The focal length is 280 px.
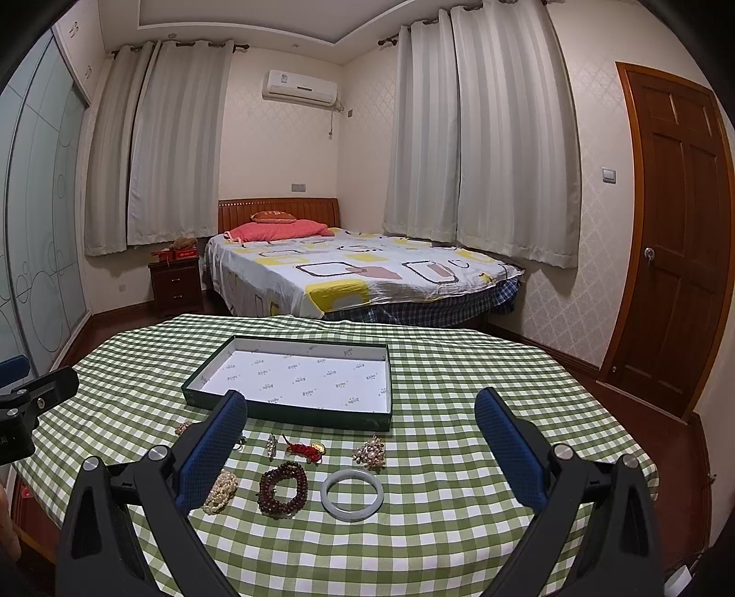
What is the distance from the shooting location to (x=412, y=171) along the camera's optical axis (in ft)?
6.587

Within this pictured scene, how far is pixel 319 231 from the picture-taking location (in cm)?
248.2

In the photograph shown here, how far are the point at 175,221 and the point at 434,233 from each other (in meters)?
2.254

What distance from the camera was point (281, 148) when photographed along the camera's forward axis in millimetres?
2546

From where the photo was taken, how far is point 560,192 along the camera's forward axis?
117.8cm

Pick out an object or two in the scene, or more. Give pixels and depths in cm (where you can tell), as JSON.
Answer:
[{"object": "pale jade bangle", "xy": [352, 495]}, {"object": "wooden door", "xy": [675, 239]}, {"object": "red knot charm", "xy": [306, 449], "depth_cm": 32.2}, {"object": "dark red bead bracelet", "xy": [281, 488]}]

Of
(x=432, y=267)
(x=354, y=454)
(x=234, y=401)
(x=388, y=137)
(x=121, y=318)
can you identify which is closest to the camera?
(x=234, y=401)

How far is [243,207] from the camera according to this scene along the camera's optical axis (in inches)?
96.64

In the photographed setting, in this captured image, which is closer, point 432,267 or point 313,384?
point 313,384

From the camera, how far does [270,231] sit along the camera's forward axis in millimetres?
2233

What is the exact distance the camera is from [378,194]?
257.4 centimetres

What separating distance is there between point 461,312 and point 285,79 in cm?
287.2

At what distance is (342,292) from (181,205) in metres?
2.173

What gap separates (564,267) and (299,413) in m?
1.677

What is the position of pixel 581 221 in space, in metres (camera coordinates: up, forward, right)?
(0.548, 1.184, 1.301)

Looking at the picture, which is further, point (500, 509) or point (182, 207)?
point (182, 207)

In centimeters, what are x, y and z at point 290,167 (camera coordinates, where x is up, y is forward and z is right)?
(159.2, 268.4, -72.6)

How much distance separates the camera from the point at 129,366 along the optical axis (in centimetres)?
46.3
